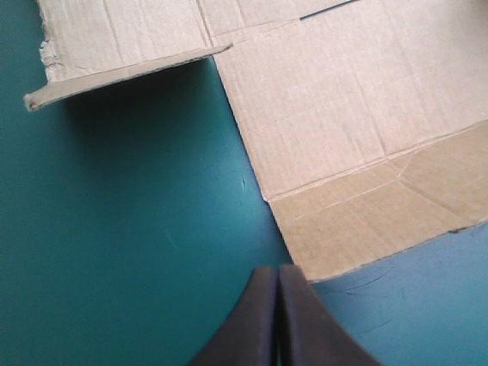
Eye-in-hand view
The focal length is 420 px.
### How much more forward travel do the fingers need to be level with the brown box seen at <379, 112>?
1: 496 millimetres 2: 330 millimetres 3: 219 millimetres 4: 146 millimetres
4

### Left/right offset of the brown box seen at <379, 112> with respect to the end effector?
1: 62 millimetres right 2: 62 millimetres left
1

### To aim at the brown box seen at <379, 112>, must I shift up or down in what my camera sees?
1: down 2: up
2

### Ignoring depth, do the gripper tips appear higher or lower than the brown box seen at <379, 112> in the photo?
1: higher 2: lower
2

